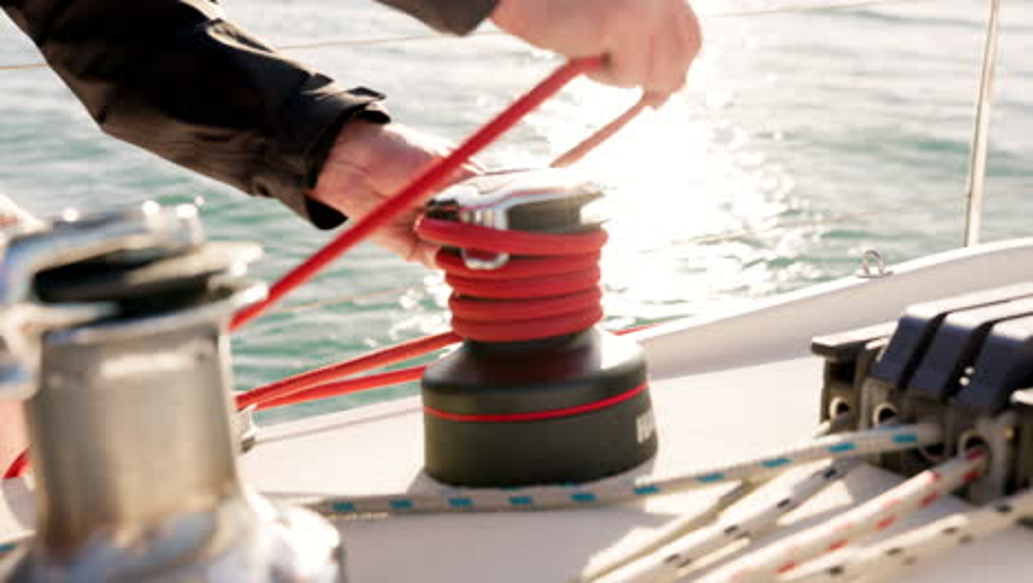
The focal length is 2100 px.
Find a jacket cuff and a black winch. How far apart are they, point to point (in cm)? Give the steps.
Jacket cuff: at (312, 144), depth ≈ 160.1 cm
Black winch: at (528, 376), depth ≈ 138.7 cm
Gap in the image plane ≈ 23.5 cm
Depth gap = 160.1 − 138.7 = 21.4 cm
Straight-line distance = √(gap in the image plane² + depth gap²) = √(23.5² + 21.4²) = 31.8 cm
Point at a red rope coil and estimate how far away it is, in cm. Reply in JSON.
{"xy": [519, 283], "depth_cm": 139.8}
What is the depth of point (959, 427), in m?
1.345
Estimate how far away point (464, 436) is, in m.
1.398
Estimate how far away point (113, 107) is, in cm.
170.6
